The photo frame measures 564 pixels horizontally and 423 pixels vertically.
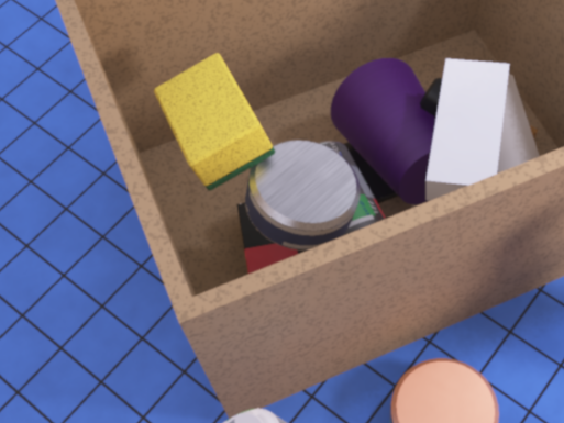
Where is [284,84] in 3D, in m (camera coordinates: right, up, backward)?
(0.003, 0.126, -0.782)

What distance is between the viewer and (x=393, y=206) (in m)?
0.731

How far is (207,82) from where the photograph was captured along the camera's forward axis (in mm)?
598

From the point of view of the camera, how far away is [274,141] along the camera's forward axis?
0.778m

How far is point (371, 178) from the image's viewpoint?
738mm

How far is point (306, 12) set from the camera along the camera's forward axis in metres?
0.713

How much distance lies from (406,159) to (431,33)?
0.225m

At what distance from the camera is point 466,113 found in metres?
0.603

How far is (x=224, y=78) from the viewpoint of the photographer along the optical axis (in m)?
0.595

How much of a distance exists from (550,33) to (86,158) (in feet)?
1.494

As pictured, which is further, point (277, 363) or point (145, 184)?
point (277, 363)

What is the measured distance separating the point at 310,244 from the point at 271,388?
125 millimetres

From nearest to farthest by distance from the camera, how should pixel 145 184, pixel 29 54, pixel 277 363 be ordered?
pixel 145 184 → pixel 277 363 → pixel 29 54

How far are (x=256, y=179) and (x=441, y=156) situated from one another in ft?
0.461

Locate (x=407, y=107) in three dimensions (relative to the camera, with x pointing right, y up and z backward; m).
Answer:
(0.107, 0.089, -0.663)

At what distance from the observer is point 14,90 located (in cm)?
83.7
